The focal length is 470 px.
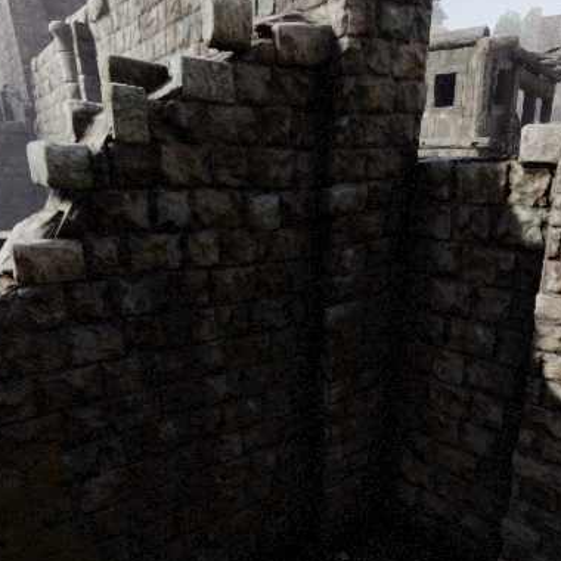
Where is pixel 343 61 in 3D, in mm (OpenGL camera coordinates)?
(682, 2260, -5319)

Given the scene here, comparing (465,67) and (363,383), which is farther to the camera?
(465,67)

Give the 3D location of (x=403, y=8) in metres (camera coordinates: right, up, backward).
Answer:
(1.37, 2.93, -5.58)

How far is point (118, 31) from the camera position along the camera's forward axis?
11.3 m

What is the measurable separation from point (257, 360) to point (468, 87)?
1263cm

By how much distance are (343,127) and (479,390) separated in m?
3.69

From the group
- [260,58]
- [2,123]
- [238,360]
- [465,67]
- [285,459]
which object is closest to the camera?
[260,58]

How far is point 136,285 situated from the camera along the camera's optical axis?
4828 millimetres

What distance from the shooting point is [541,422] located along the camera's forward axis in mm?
5101

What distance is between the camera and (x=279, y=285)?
18.9 feet

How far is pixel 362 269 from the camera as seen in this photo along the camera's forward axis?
6.04 m

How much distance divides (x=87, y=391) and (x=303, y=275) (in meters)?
2.76

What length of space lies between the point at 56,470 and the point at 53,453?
0.61 ft

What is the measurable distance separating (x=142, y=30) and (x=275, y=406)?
317 inches

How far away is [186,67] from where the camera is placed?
15.4 feet

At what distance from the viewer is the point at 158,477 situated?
17.4 feet

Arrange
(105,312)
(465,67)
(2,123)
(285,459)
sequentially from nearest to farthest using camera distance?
(105,312) → (285,459) → (465,67) → (2,123)

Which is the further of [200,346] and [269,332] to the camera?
[269,332]

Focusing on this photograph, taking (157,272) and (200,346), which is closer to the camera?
(157,272)

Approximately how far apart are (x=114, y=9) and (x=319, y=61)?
25.7ft

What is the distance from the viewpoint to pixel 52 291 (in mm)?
4429

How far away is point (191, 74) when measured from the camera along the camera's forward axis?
474 cm

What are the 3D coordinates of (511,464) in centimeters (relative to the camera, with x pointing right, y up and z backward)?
(307, -244, -581)
